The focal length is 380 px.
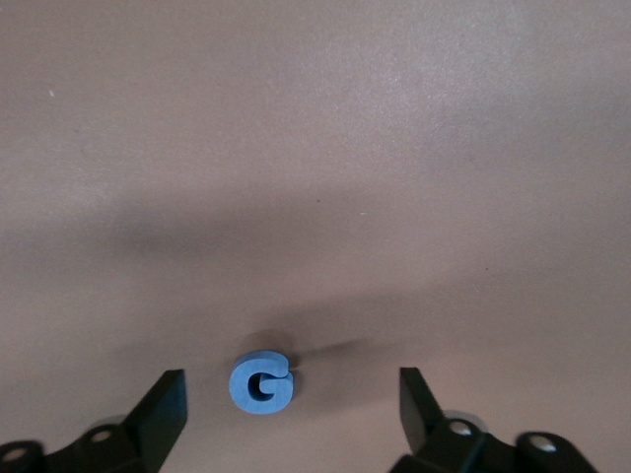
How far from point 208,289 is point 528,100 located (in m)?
0.170

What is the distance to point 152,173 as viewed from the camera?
172 mm

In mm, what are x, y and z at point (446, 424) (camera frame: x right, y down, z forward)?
(36, 53, 108)

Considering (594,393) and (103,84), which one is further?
(594,393)

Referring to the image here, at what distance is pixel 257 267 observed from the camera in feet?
0.595

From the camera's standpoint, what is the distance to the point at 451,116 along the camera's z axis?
0.168m

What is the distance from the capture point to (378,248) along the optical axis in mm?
180

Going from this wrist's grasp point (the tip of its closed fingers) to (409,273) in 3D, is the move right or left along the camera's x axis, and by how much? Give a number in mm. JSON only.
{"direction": "right", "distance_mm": 55}

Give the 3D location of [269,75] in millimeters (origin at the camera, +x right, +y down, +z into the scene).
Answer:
(-21, -70, 164)

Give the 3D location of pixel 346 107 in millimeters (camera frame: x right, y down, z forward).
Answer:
(13, -57, 167)

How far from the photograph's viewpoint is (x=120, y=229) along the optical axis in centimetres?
17.7

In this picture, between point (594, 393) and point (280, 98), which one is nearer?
point (280, 98)

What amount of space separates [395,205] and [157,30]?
12.8cm

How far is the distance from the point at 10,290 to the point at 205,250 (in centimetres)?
9.8

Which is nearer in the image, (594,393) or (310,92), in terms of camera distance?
(310,92)

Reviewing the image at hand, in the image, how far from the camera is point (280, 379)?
186 millimetres

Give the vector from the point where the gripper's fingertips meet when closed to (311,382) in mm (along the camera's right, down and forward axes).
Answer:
(7, 14, 30)

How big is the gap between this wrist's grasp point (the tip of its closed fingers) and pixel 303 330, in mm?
28

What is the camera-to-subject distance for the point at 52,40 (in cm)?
16.1

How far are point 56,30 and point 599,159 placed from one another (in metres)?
0.245

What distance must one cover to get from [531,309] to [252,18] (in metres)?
0.187

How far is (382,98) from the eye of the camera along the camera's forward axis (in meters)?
0.166

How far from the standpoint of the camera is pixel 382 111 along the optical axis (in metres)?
0.167

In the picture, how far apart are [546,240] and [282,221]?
0.125m

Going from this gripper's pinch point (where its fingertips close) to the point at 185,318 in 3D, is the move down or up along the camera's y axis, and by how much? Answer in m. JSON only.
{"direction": "up", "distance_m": 0.020}
